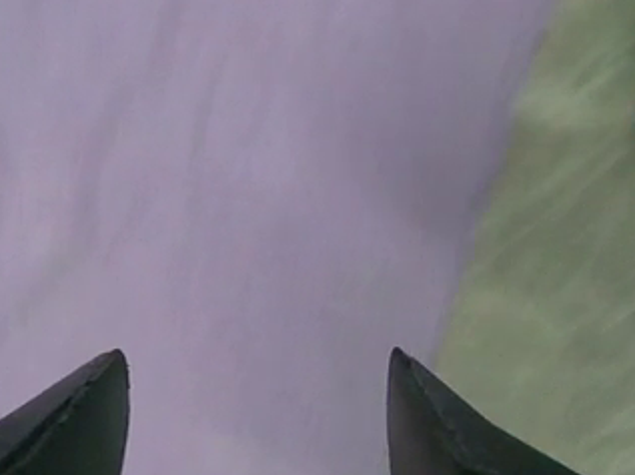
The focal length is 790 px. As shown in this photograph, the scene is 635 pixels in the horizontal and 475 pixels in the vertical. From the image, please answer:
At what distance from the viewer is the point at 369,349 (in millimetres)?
290

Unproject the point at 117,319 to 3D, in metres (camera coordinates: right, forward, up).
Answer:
(-0.070, 0.272, -0.029)

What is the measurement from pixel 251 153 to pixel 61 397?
15.4cm

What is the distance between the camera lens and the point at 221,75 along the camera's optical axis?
0.818 ft

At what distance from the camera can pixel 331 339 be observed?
0.29 metres

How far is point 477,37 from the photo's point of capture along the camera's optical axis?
257mm

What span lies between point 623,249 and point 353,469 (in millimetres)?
131

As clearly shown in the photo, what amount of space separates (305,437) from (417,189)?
10.4cm

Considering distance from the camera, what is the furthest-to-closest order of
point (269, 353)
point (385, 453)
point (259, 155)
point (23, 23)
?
1. point (385, 453)
2. point (269, 353)
3. point (259, 155)
4. point (23, 23)

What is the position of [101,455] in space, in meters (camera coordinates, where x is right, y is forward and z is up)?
(-0.035, 0.123, -0.035)

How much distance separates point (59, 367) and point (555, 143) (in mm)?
190

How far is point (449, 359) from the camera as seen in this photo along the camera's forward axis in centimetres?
29.6

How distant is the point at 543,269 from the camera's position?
288 mm

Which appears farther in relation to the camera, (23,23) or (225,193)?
(225,193)

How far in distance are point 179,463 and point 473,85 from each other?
17.4 centimetres

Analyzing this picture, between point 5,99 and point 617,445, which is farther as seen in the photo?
point 617,445

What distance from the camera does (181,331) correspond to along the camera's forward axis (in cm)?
27.7

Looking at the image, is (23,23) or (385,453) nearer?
(23,23)

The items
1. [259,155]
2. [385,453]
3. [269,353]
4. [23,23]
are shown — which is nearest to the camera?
[23,23]

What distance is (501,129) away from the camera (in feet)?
0.88

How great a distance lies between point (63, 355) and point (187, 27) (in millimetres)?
122

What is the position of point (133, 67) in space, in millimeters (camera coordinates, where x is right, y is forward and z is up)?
(-58, 245, 53)

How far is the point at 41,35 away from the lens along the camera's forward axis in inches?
9.37
